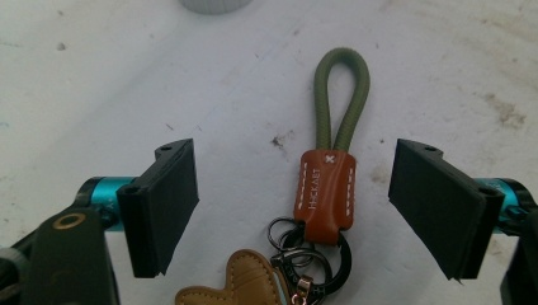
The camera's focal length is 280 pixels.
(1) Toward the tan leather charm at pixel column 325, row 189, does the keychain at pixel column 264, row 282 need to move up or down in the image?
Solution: Up.
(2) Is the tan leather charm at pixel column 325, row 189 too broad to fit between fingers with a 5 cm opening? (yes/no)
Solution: No.
